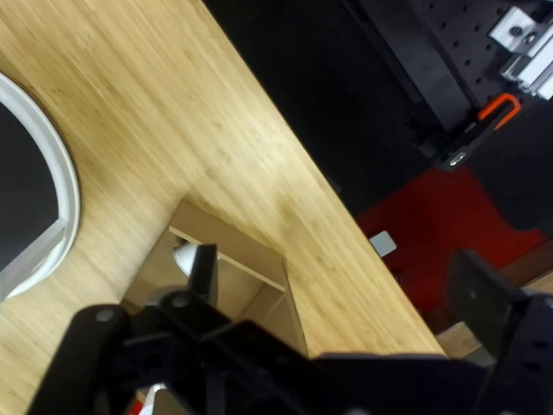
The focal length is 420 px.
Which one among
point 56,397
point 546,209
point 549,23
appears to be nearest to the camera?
point 56,397

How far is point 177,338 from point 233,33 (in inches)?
49.49

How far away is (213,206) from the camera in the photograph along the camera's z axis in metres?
0.482

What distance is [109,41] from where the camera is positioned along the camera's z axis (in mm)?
414

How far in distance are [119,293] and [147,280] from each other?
1.74 inches

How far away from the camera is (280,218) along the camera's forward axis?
1.599 feet

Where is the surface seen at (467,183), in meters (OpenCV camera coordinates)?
(0.618, -0.080, 1.406)

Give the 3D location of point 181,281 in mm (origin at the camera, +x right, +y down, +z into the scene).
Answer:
(-119, 92, 522)

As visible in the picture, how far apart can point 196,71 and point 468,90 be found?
0.320 m

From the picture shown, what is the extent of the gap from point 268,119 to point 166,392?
32.7 cm

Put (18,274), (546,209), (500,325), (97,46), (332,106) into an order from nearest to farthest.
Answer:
(500,325), (18,274), (97,46), (546,209), (332,106)

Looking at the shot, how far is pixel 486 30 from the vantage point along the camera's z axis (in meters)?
0.479

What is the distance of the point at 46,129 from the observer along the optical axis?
42.8cm

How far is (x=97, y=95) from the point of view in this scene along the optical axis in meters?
0.434

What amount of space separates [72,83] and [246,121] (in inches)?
7.26

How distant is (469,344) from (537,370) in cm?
162.9

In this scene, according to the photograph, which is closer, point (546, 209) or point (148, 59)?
point (148, 59)

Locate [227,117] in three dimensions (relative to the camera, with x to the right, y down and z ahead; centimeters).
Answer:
(-5.2, -9.5, 44.3)

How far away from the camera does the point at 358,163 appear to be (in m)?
1.385

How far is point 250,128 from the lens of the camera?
44.7 centimetres

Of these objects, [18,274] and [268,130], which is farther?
[268,130]

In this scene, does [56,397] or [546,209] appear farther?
[546,209]

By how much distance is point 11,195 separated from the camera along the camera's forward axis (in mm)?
442
